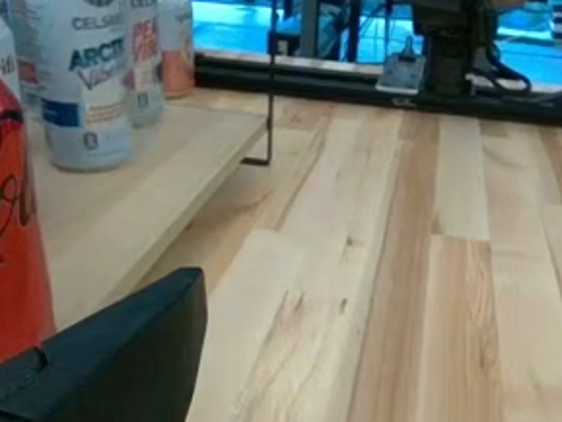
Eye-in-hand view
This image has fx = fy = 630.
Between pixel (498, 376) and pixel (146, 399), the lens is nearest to pixel (146, 399).
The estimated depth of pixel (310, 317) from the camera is 15.0 inches.
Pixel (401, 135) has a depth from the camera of 26.2 inches.
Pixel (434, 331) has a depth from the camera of 14.5 inches.
